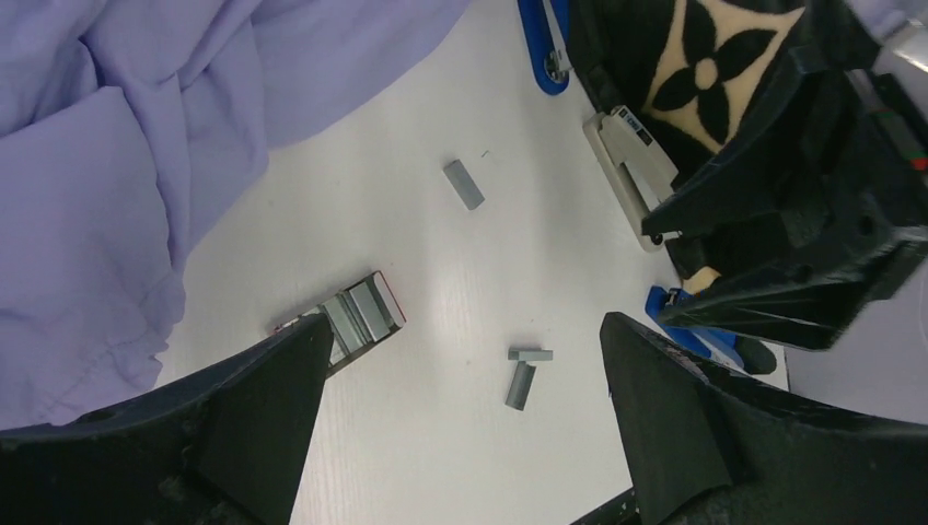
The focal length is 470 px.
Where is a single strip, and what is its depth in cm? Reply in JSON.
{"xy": [464, 185], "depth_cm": 34.5}
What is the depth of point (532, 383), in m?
0.369
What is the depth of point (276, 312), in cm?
26.7
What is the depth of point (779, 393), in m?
0.084
